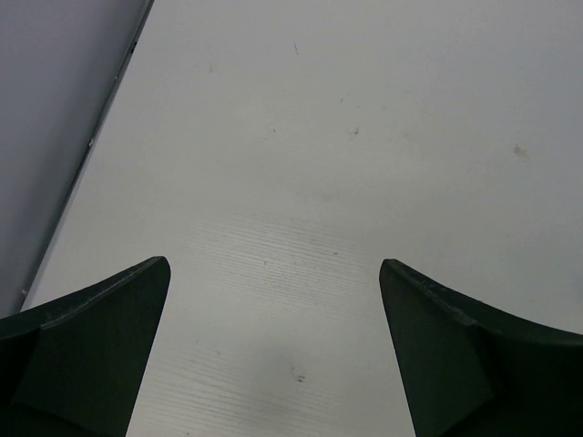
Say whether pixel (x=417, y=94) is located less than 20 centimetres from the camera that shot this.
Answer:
No.
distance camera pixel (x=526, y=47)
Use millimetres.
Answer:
443 millimetres.
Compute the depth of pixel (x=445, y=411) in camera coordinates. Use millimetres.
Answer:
90 millimetres.
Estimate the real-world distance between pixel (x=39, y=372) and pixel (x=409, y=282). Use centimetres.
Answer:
10.1 centimetres.
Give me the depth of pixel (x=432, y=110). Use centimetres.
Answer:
41.9 centimetres.
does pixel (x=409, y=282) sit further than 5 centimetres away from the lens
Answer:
Yes.
